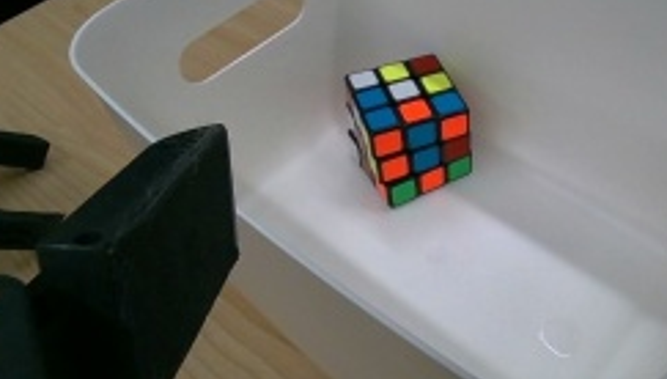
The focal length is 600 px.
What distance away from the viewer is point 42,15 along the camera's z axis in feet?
1.886

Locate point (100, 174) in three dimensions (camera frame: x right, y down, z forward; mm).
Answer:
(-155, -11, 424)

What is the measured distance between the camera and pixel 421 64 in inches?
13.39

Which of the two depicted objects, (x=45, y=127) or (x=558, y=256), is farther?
(x=45, y=127)

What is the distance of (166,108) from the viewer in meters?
0.313

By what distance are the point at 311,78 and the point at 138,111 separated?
0.113 metres

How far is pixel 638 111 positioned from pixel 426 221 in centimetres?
13.0

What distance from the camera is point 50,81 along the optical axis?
50.4cm

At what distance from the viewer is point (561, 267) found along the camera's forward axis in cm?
30.7

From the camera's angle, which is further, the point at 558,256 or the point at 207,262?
the point at 558,256

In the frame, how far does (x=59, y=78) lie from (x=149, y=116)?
0.242 m

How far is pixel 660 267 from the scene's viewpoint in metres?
0.295

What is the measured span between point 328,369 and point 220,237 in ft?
0.646

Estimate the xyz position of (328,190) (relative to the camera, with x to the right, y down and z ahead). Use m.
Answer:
(-0.002, 0.000, 0.369)

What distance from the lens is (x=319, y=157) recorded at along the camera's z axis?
0.387m

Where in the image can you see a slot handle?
(240, 28)

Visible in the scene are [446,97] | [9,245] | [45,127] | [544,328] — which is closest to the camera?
[544,328]

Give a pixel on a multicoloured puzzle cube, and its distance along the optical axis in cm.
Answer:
(410,130), 31.2 cm

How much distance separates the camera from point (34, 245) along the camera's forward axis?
14.42 inches
